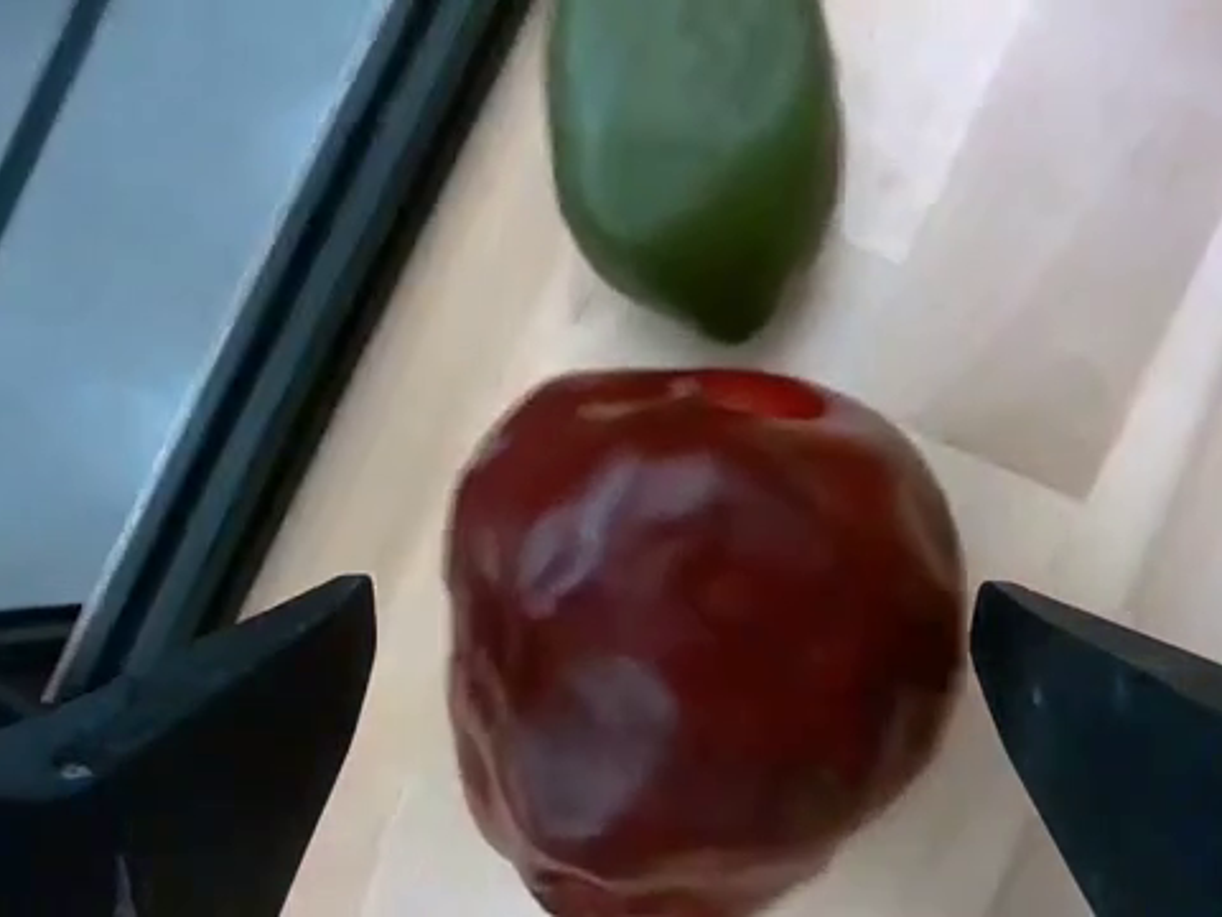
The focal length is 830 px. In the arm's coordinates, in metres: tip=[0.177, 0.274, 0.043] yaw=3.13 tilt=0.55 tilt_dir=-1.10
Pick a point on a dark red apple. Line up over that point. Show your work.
Dark red apple: pixel (691, 625)
Going straight down, the gripper lands at: (684, 611)
Gap right in the picture ~ 0.005 m
Gap up in the picture ~ 0.000 m
Picture right, in the arm's axes = (cos(yaw), sin(yaw)) = (cos(3.13), sin(3.13)) = (-1.000, 0.012)
Picture up, in the arm's axes = (-sin(yaw), cos(yaw)) = (-0.012, -1.000)
Move = gap right * picture right + gap up * picture up = 0.005 * (-1.000, 0.012) + 0.000 * (-0.012, -1.000) = (-0.005, 0.000) m
Target = tip + move = (0.177, 0.274) + (-0.005, 0.000) = (0.172, 0.274) m
Distance to move = sqrt((-0.005)**2 + 0.000**2) = 0.005 m
Lined up to begin with (within 0.02 m)? 0.005 < 0.02, so yes
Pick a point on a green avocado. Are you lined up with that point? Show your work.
Green avocado: pixel (698, 141)
Going straight down, the gripper lands at: (684, 611)
Gap right in the picture ~ 0.002 m
Gap up in the picture ~ 0.071 m
Picture right, in the arm's axes = (cos(yaw), sin(yaw)) = (cos(3.13), sin(3.13)) = (-1.000, 0.012)
Picture up, in the arm's axes = (-sin(yaw), cos(yaw)) = (-0.012, -1.000)
Move = gap right * picture right + gap up * picture up = 0.002 * (-1.000, 0.012) + 0.071 * (-0.012, -1.000) = (-0.003, -0.071) m
Target = tip + move = (0.177, 0.274) + (-0.003, -0.071) = (0.174, 0.203) m
Distance to move = sqrt((-0.003)**2 + (-0.071)**2) = 0.071 m
Lined up (within 0.02 m)? 0.071 >= 0.02, so no
